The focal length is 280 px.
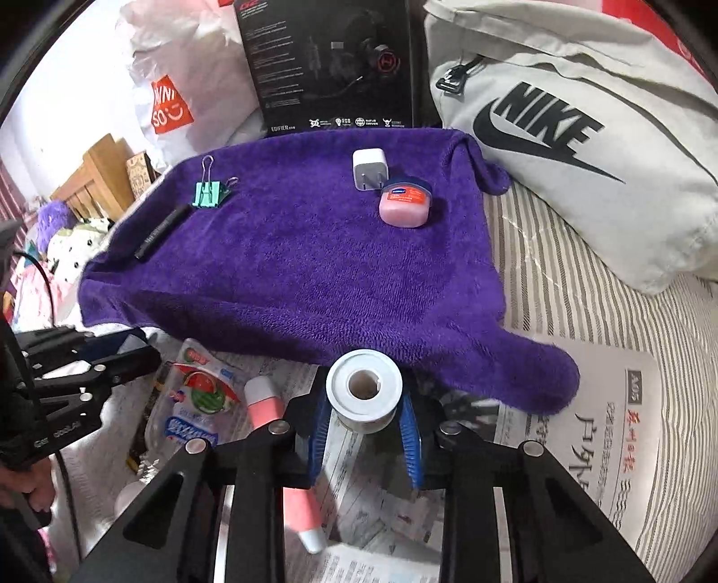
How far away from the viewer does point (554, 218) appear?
0.185m

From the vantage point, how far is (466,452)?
63 mm

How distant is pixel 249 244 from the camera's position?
19.0 centimetres

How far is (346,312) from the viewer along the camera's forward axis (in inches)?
5.84

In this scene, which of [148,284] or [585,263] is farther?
[148,284]

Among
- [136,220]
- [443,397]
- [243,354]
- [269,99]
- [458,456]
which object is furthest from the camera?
[269,99]

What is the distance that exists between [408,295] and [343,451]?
0.088 metres

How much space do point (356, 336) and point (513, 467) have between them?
0.072 metres

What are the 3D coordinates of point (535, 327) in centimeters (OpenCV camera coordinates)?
(9.7, 1.3, 13.5)

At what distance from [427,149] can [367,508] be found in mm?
257

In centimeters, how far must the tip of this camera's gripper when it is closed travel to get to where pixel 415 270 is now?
7.0

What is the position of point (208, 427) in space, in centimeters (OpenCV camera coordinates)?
(-7.4, 5.8, 10.5)

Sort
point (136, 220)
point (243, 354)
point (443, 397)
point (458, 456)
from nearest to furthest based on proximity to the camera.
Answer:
point (458, 456)
point (443, 397)
point (243, 354)
point (136, 220)

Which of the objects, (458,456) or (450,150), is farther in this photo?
(450,150)

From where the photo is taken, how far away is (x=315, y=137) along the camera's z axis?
230mm

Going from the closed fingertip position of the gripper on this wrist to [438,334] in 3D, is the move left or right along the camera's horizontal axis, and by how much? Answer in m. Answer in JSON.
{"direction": "right", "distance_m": 0.026}

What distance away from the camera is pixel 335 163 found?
9.33 inches

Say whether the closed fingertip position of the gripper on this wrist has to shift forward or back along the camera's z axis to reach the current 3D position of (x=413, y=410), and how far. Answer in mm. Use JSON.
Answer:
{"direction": "back", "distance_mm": 45}

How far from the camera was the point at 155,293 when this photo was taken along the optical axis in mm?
129

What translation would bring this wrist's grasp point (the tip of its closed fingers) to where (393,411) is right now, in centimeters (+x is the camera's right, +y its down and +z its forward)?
(0.9, 0.3, -3.3)

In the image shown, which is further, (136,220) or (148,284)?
(136,220)

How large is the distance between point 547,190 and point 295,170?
233 mm

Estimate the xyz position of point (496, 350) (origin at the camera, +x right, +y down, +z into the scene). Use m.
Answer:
(0.047, 0.016, 0.091)

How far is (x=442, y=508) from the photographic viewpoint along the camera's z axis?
0.301 feet

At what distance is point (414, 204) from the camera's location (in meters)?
0.167

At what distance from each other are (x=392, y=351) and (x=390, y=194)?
0.116m

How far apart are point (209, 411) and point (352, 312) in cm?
9.1
